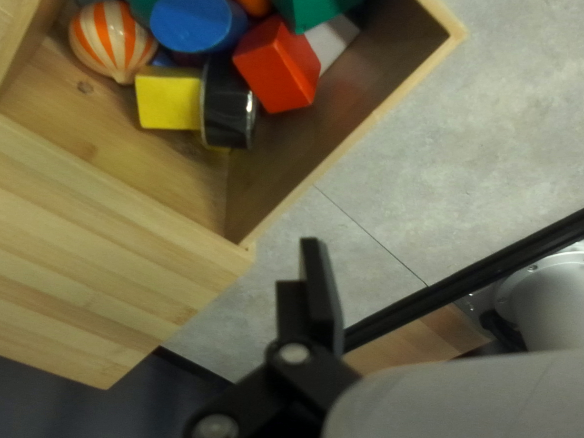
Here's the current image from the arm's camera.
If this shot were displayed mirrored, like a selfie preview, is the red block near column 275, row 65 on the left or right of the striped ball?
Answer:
left
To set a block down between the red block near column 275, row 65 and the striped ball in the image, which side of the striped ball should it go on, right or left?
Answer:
right
